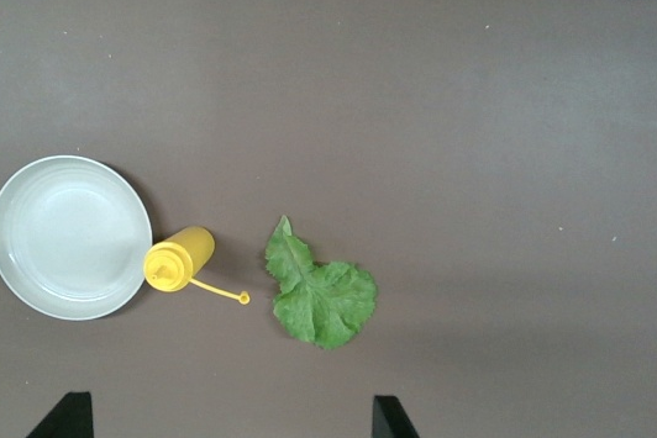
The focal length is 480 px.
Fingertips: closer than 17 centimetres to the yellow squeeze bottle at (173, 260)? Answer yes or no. No.
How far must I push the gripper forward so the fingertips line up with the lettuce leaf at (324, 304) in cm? 40.5
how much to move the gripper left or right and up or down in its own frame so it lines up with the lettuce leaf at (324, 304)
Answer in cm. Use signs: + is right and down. 8.1, 7.4
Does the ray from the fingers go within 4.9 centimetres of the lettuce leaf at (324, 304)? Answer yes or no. No.
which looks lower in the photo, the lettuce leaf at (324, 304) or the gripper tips The gripper tips.
